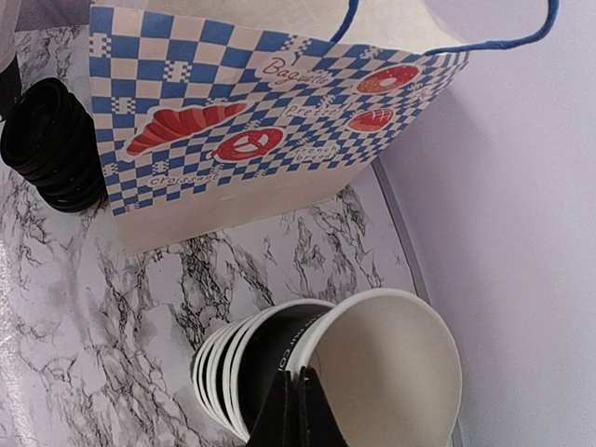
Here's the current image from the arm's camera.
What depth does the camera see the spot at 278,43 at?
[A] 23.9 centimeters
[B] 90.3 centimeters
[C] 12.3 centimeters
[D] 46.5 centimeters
C

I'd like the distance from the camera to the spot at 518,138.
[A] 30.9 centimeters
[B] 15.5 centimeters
A

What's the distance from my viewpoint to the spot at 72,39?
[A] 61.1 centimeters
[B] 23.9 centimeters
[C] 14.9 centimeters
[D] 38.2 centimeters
D

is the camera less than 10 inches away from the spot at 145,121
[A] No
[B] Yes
B

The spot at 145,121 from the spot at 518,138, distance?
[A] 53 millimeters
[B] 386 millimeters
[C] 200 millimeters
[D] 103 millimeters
B

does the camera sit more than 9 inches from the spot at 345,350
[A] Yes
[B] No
B

